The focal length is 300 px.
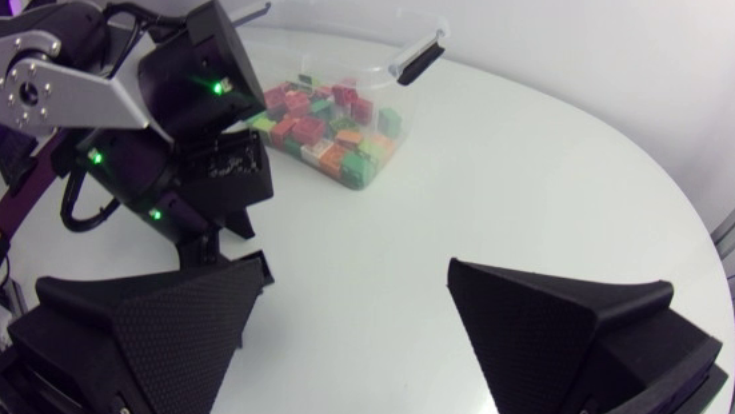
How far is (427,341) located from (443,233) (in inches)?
4.92

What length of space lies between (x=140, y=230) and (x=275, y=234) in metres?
0.200

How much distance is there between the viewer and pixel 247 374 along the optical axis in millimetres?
238

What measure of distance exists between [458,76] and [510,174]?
0.268m

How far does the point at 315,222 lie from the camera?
34.3 centimetres

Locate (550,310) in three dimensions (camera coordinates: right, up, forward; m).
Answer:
(0.038, -0.022, 0.052)

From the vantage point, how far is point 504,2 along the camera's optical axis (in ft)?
1.484

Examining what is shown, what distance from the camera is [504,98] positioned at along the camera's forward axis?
0.517 m

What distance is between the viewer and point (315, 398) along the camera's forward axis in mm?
230

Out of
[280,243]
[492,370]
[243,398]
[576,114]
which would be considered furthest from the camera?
[576,114]

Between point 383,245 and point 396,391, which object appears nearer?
point 396,391

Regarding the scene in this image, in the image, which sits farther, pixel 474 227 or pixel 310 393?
pixel 474 227

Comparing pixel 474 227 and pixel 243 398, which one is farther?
pixel 474 227

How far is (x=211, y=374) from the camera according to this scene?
6.5 centimetres

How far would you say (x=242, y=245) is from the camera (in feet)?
1.055

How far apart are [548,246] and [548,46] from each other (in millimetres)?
429

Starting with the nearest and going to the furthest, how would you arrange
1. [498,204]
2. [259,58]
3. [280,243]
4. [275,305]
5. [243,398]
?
[243,398] < [259,58] < [275,305] < [280,243] < [498,204]

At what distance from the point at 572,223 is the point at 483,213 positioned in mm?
138

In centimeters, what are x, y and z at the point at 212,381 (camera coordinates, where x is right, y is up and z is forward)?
(-4.2, -4.9, 6.6)

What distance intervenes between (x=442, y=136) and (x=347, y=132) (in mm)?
195

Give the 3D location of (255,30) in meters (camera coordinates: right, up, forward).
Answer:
(-0.167, 0.263, 0.376)

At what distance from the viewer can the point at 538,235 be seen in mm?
335

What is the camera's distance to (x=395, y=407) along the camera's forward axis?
0.226 meters
